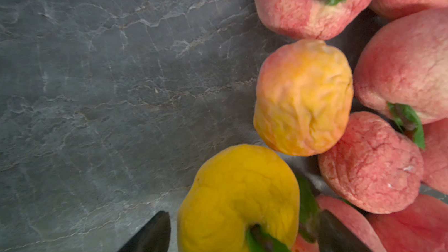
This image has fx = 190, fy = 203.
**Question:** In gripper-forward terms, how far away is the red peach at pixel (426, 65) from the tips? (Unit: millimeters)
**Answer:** 37 mm ahead.

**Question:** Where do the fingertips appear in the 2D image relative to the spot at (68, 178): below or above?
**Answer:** In the 2D image, the fingertips are below the spot at (68, 178).

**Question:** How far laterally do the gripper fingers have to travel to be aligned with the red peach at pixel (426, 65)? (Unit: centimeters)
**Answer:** About 9.8 cm to the right, I think.

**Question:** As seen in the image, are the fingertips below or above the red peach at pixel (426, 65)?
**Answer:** In the image, the fingertips are below the red peach at pixel (426, 65).

